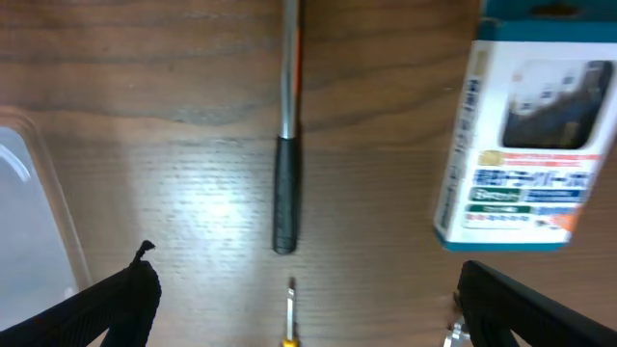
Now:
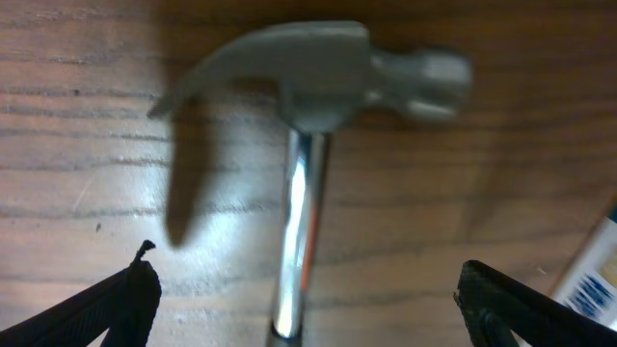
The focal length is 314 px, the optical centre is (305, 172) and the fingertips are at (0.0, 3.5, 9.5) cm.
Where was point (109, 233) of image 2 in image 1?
[178, 73]
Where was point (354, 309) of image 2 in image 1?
[332, 130]
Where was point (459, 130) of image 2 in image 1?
out of view
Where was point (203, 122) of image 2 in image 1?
out of view
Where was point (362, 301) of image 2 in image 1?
[336, 120]
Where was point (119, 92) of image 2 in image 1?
out of view
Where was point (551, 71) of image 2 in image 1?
out of view
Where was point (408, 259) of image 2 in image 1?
[359, 84]
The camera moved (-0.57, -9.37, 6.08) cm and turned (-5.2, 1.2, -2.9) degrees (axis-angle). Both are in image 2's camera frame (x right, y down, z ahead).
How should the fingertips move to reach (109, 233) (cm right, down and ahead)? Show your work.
In image 1: (178, 73)
Lens distortion: small
With the camera's turn undone = (178, 73) rotated by (5.2, -1.2, 2.9) degrees = (172, 33)
Disparity in y = 33 - 233 = -200 px
Pixels from centre = 33 - 172 = -139 px
Depth = (focal length · move down - pixels from centre · move ahead) / disparity = (314 · (-9.37) - (-139) · 6.08) / (-200) = (-2942.18 - (-845.12)) / (-200) = -2097.06 / (-200) = 10.5 cm
Right of the camera = (x - centre x) · depth / focal length = (109 - 305) · 10.5 / 314 = -6.6 cm
Down from the camera = (y - centre y) · depth / focal length = (233 - 172) · 10.5 / 314 = 2.0 cm
From the fingertips = (right, down, depth) - fingertips = (-6.6, 2.0, 10.5) - (0.0, 3.5, 9.5) = (-6.6, -1.5, 1.0) cm
Would closing now pinch that exact spot? no
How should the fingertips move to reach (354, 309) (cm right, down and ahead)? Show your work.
In image 1: (332, 130)
Lens distortion: small
With the camera's turn undone = (332, 130) rotated by (5.2, -1.2, 2.9) degrees = (329, 102)
Disparity in y = 102 - 309 = -207 px
Pixels from centre = 102 - 172 = -70 px
Depth = (focal length · move down - pixels from centre · move ahead) / disparity = (314 · (-9.37) - (-70) · 6.08) / (-207) = (-2942.18 - (-425.6)) / (-207) = -2516.58 / (-207) = 12.2 cm
Right of the camera = (x - centre x) · depth / focal length = (354 - 305) · 12.2 / 314 = 1.9 cm
Down from the camera = (y - centre y) · depth / focal length = (309 - 172) · 12.2 / 314 = 5.3 cm
From the fingertips = (right, down, depth) - fingertips = (1.9, 5.3, 12.2) - (0.0, 3.5, 9.5) = (1.9, 1.8, 2.7) cm
Would closing now pinch that exact spot? no
